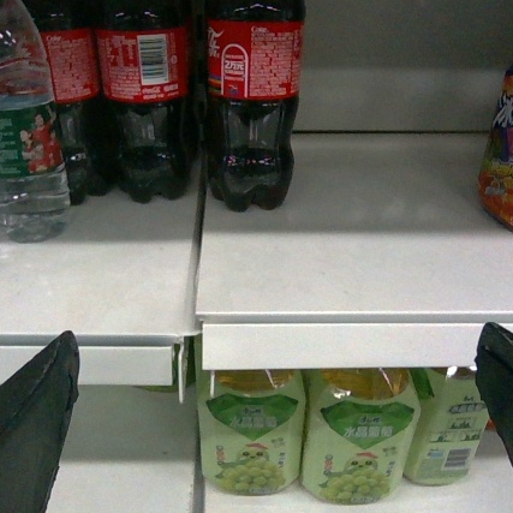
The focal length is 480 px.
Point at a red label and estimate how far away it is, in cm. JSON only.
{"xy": [254, 57], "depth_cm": 37.5}
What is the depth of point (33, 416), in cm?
7.9
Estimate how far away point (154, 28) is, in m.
0.39
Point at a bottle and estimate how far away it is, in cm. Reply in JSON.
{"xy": [0, 51], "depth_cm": 33.9}
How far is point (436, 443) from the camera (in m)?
0.43
